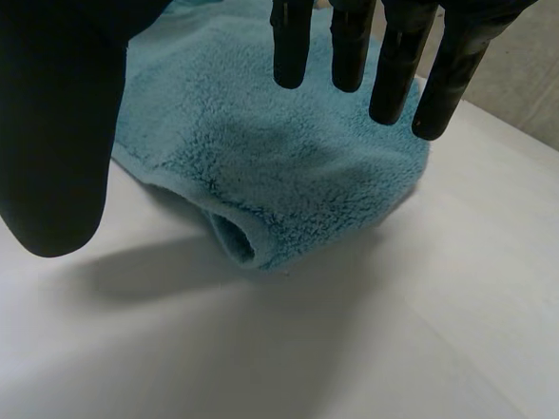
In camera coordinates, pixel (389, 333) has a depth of 14.4 centimeters.
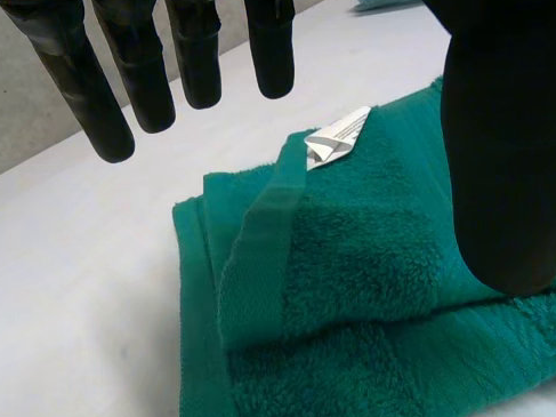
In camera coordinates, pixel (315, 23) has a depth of 68.1 centimeters.
